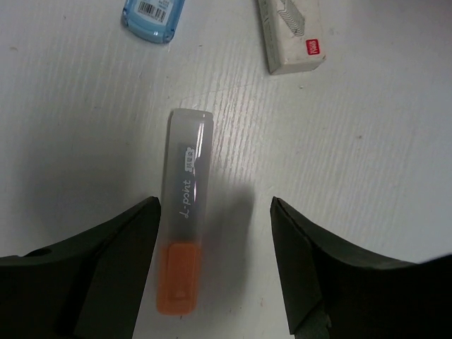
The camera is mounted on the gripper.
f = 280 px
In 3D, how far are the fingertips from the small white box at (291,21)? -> 109 mm
